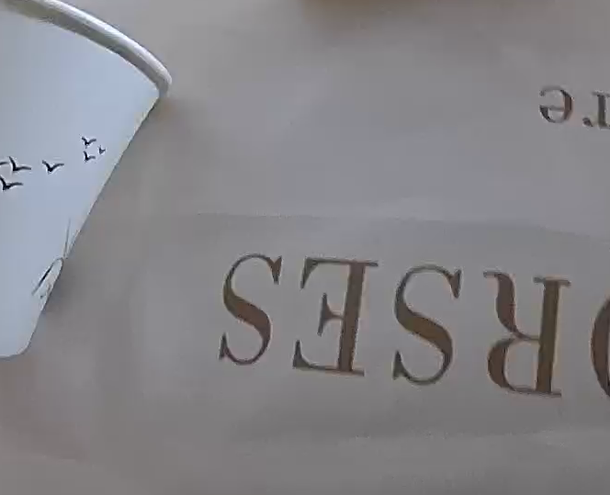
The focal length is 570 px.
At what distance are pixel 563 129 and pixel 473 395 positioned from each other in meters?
0.07

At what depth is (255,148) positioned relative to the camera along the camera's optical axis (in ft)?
0.52

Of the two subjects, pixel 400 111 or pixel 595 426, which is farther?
pixel 400 111

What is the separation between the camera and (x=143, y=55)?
137mm

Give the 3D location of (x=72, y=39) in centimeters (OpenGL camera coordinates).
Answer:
(-5.8, 5.2, -12.3)

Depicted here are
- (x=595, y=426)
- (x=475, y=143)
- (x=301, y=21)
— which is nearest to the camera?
(x=595, y=426)

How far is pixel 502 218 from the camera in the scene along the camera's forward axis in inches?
5.23

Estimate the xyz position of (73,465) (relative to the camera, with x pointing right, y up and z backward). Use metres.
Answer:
(-0.071, -0.059, -0.149)

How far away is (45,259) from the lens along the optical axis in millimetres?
144

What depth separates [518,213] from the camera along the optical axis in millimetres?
132

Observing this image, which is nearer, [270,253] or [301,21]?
[270,253]

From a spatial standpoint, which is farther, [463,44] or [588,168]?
[463,44]

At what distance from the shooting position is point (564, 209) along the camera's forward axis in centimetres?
12.9

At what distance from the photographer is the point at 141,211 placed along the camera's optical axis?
0.541ft

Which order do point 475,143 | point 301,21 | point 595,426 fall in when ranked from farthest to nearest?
point 301,21 → point 475,143 → point 595,426

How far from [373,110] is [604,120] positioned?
0.203 ft

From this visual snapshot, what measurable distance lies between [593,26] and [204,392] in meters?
0.15

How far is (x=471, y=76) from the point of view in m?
0.15

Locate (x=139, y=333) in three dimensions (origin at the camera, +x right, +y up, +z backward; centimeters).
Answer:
(-4.7, -2.2, -15.3)

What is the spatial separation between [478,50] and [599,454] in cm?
11.3

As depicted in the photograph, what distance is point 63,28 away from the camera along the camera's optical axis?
0.395ft

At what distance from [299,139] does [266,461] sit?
8.6 cm

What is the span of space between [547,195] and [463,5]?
2.63 inches
